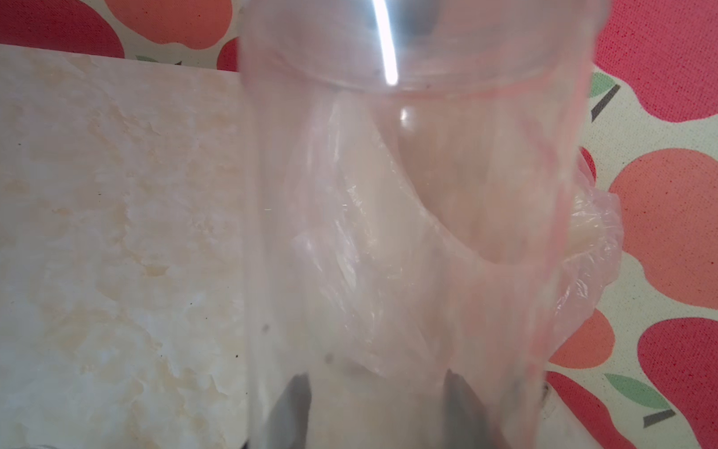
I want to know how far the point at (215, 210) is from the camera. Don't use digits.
sixteen inches

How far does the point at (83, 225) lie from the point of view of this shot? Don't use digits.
thirteen inches

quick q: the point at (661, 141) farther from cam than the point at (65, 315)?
yep

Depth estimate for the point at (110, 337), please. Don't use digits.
twelve inches

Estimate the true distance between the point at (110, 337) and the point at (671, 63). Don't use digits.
twenty-six inches

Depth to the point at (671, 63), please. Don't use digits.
thirteen inches

